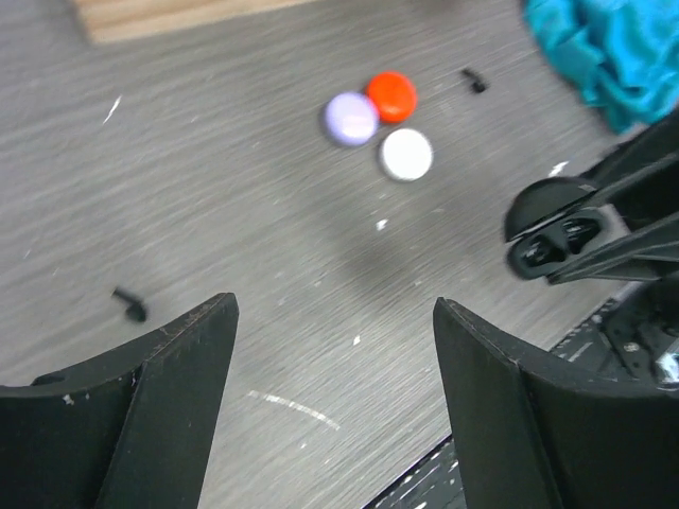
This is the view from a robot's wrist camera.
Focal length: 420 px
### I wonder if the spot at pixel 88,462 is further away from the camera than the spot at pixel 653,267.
No.

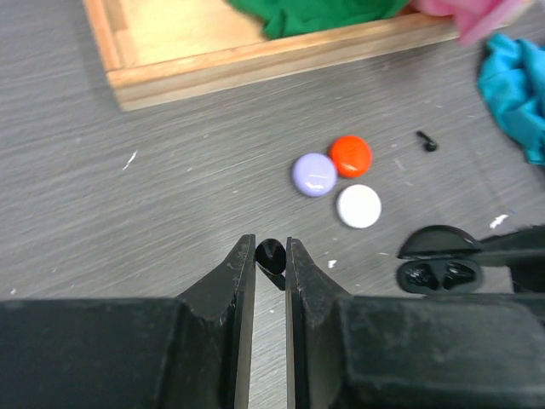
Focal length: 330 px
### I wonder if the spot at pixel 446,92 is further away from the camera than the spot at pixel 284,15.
Yes.

